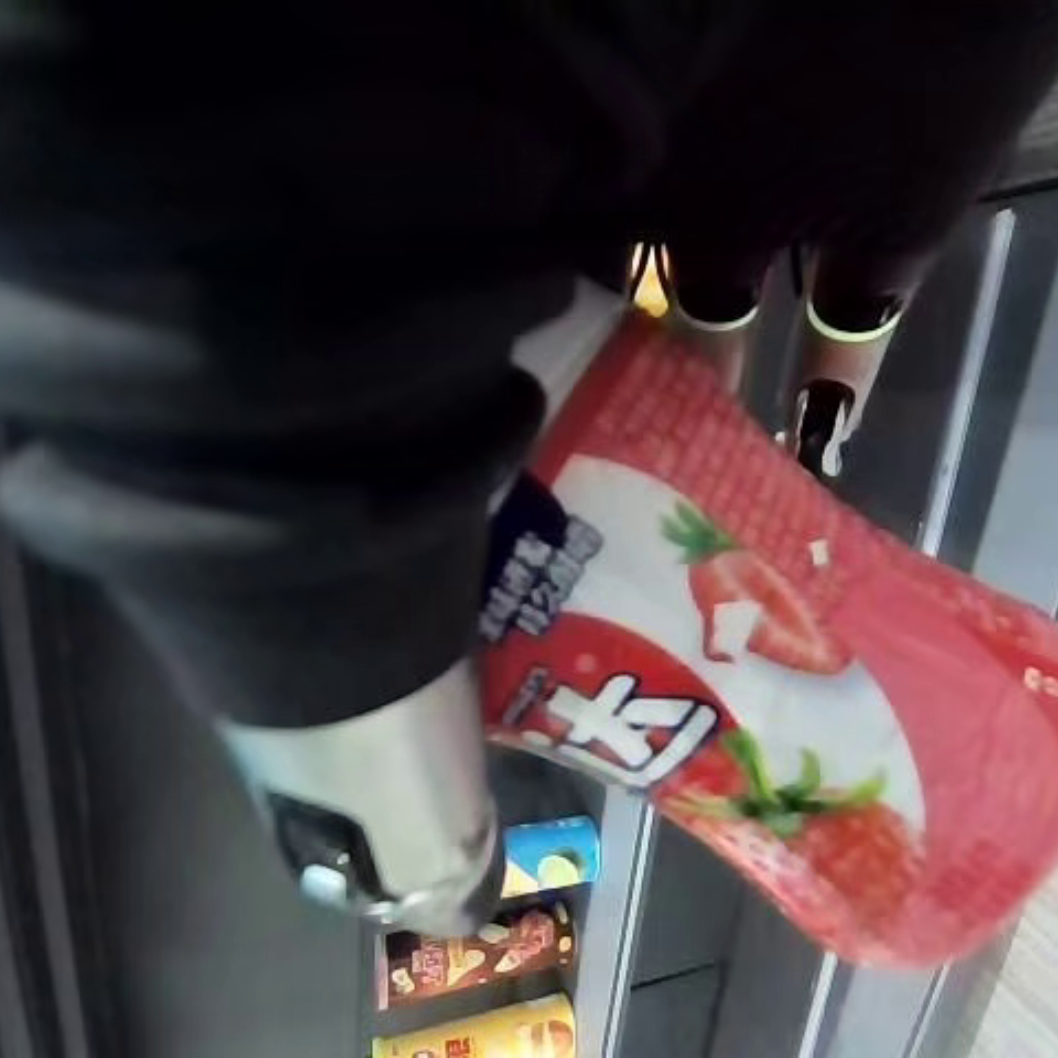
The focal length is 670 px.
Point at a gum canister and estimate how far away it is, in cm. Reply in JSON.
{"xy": [785, 684], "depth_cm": 8.6}
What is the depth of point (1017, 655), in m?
0.09
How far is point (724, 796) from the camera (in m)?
0.09
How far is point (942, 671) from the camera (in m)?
0.09
